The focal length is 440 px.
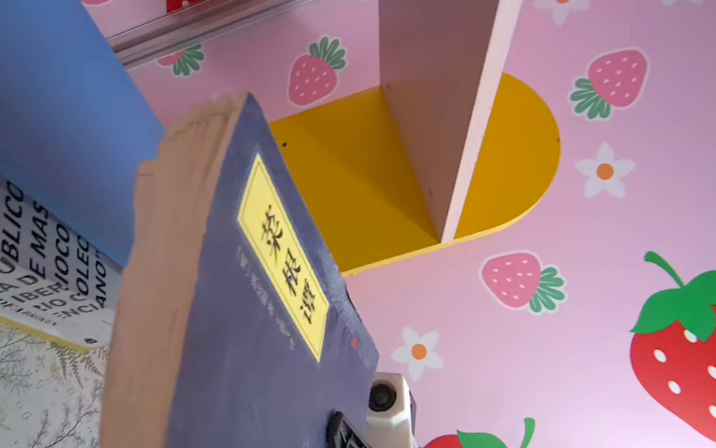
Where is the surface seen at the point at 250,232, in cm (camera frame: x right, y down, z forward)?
(-3.2, 0.3, 12.5)

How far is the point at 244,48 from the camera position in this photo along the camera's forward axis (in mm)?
612

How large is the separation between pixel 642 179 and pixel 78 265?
2.060 ft

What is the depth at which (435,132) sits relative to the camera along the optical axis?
1.229 ft

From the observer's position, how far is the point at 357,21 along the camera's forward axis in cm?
62.3

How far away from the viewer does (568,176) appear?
60.3cm

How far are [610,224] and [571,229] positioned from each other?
4.3 centimetres

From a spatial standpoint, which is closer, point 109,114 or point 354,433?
point 354,433

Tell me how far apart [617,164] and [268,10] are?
47.7cm

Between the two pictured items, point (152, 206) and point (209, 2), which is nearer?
point (152, 206)

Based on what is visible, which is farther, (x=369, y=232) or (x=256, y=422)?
(x=369, y=232)

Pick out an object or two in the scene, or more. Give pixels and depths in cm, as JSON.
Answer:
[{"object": "white book", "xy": [46, 256], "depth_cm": 28.2}]

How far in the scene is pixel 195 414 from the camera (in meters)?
0.089

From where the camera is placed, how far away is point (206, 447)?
9.1 cm

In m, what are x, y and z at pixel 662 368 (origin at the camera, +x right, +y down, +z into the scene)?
(0.347, 0.161, 0.581)

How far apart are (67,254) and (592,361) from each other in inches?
22.99

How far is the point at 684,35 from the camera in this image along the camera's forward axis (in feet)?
2.057

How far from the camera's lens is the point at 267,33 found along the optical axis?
61.6cm
